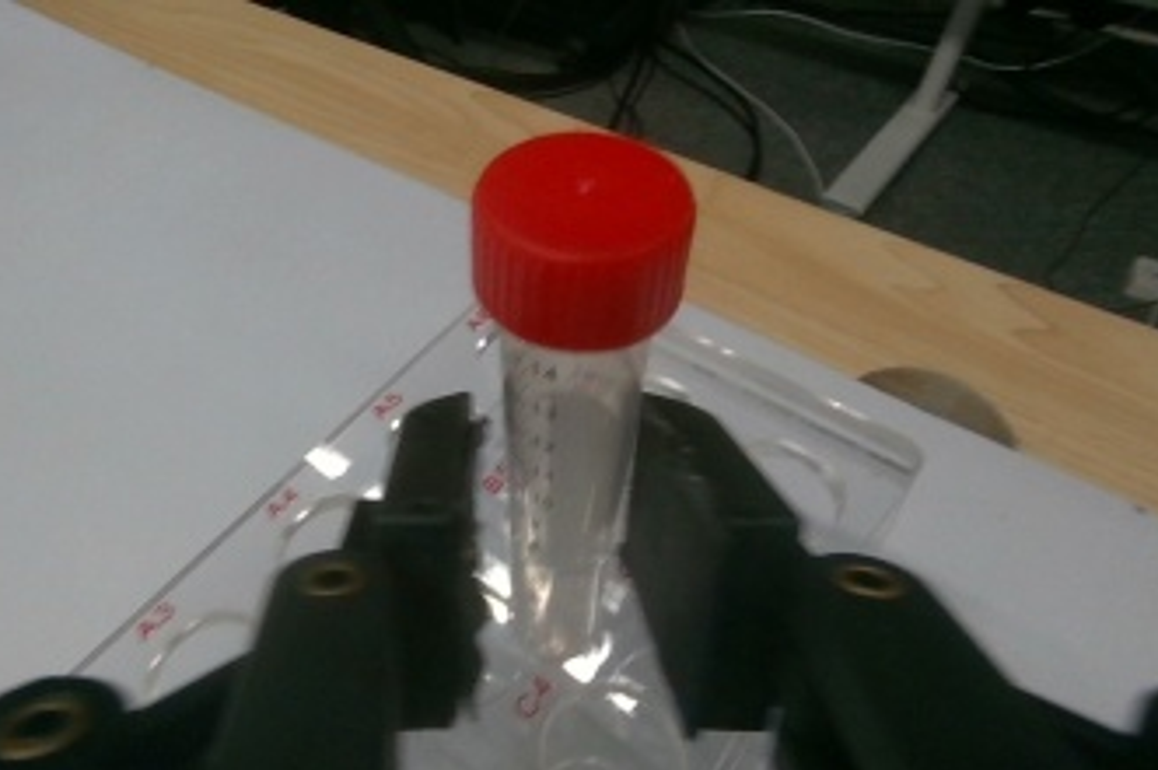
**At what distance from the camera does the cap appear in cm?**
5.5 cm

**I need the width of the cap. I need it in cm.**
1.5 cm

